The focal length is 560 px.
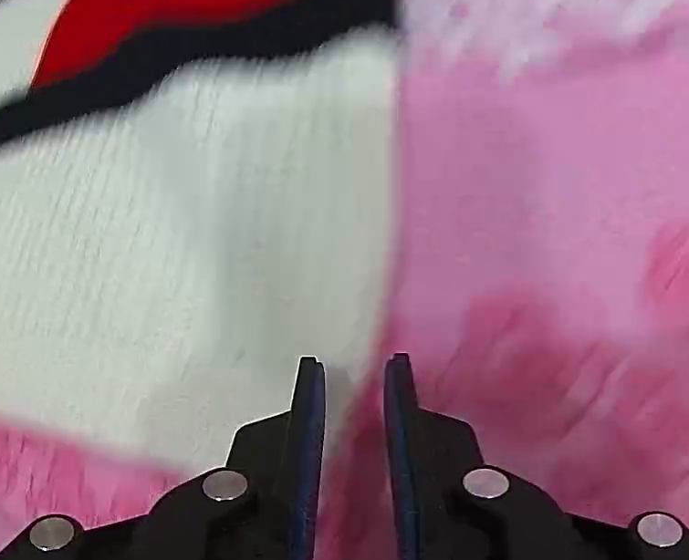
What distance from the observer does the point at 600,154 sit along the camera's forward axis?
0.143 m

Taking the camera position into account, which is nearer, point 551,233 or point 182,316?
point 551,233

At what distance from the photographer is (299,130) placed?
18.4 cm

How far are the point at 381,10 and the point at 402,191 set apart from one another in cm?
8.4

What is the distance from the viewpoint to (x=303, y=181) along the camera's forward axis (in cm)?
17.6

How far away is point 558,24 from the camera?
16.5 cm

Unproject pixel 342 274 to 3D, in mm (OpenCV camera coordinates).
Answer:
(-1, -1, 157)

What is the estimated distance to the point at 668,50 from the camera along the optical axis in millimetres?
146

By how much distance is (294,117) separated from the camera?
0.616 feet

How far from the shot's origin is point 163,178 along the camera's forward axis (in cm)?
20.0

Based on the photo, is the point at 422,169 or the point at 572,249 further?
the point at 422,169

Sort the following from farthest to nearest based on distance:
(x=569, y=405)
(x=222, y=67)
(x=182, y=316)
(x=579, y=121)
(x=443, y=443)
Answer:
1. (x=222, y=67)
2. (x=182, y=316)
3. (x=579, y=121)
4. (x=569, y=405)
5. (x=443, y=443)

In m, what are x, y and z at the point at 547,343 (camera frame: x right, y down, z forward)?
(0.048, 0.016, 0.128)

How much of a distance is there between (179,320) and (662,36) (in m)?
0.183

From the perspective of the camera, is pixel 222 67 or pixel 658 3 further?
pixel 222 67

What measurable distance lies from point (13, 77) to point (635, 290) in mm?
356

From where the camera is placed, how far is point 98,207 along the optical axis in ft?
0.683

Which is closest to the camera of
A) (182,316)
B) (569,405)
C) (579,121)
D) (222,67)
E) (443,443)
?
(443,443)

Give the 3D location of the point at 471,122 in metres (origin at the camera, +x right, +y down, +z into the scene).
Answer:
(0.039, -0.047, 0.163)

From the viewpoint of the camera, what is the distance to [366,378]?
0.143 m

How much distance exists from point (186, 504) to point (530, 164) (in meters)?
0.125

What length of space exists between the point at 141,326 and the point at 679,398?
0.159 metres

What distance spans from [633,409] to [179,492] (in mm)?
97
